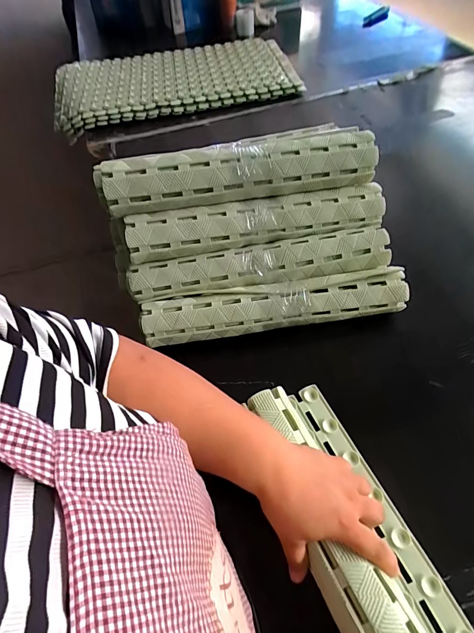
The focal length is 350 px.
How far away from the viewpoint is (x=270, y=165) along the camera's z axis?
0.495 meters

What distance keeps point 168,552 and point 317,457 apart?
0.204m

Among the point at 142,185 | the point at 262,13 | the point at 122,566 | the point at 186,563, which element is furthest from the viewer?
the point at 262,13

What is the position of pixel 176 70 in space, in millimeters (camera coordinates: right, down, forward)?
(-177, -723, 1041)

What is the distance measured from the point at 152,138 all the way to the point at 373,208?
0.668m

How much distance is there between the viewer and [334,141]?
51.8 centimetres

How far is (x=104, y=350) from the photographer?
1.083 feet

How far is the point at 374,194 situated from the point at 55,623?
59.1 centimetres

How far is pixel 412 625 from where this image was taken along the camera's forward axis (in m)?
0.317

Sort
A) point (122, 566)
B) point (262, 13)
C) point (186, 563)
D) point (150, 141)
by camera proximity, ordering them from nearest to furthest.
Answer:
point (122, 566) → point (186, 563) → point (150, 141) → point (262, 13)

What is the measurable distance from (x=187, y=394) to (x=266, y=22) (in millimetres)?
1561

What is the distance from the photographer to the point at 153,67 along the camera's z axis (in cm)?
103.9

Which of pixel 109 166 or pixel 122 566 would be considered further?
pixel 109 166

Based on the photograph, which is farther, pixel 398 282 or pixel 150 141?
pixel 150 141

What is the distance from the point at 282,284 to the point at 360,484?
0.284 meters

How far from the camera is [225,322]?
20.75 inches

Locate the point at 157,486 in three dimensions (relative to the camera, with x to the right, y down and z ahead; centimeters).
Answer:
(-4.8, 10.3, 21.4)

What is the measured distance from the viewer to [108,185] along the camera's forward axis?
48.2 cm

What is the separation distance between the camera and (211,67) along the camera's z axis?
1053 millimetres

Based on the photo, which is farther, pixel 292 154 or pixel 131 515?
pixel 292 154

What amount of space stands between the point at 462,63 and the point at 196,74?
745mm

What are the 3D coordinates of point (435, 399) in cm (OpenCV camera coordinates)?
(29.1, 12.2, 52.4)

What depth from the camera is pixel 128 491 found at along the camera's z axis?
0.197 meters
